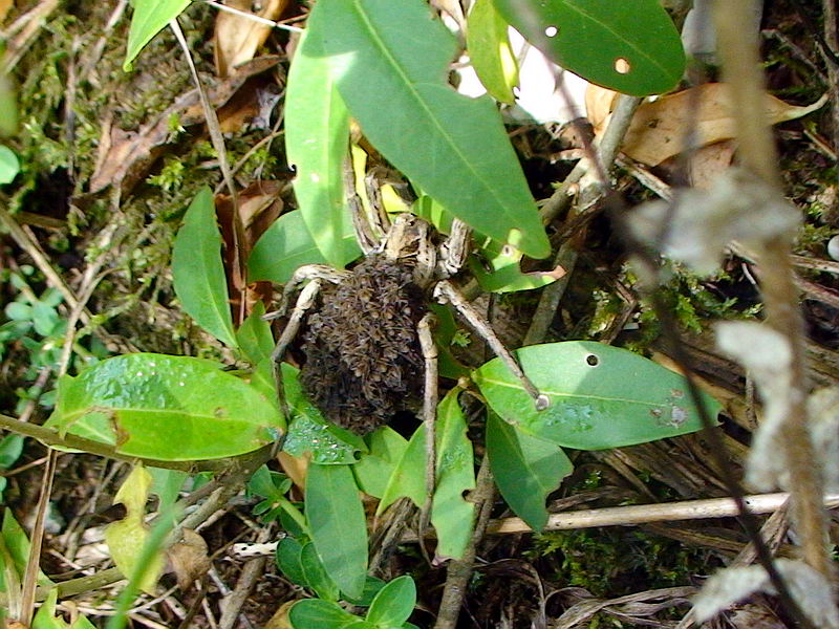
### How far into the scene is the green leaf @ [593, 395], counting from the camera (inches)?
It's roughly 5.9in from the lens.

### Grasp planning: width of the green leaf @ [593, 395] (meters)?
Probably around 0.014m.

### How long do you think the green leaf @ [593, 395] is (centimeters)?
It's about 3.2cm long.

